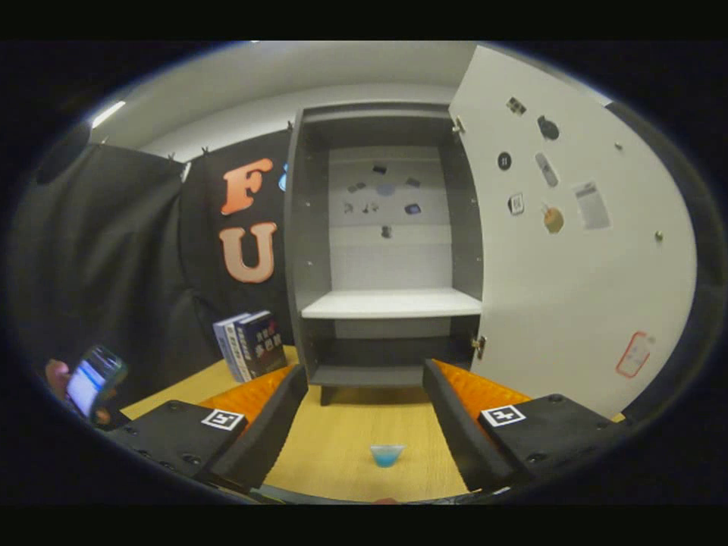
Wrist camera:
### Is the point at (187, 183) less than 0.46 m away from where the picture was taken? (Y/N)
N

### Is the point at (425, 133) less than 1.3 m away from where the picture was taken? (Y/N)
Y

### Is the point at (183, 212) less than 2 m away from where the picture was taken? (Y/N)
Y

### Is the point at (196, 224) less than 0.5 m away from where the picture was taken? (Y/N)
N

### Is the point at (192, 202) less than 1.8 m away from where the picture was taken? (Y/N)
Y

